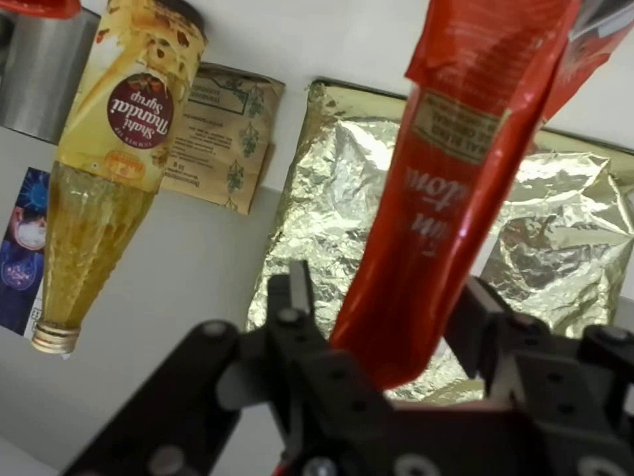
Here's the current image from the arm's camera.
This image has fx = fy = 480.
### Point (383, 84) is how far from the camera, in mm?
approximately 388 millimetres

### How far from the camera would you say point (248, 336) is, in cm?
approximately 12.5 centimetres

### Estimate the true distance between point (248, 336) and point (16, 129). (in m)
approximately 0.438 metres

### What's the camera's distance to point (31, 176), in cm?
approximately 50.8 centimetres

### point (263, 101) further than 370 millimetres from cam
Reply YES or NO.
YES

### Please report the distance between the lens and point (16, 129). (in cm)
approximately 44.5 centimetres

